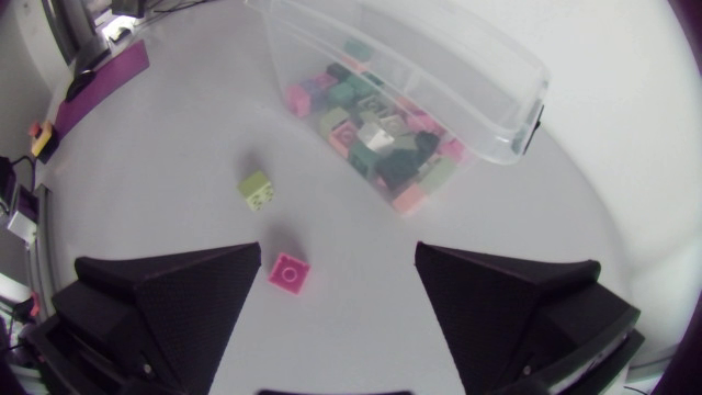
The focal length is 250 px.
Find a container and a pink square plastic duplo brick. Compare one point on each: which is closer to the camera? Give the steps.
Container: pixel (412, 86), depth ≈ 12.6 cm
Pink square plastic duplo brick: pixel (291, 269), depth ≈ 21.6 cm
Depths: 12.6 < 21.6
Closer: container
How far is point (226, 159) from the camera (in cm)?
29.1
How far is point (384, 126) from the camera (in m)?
0.19
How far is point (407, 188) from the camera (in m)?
0.23
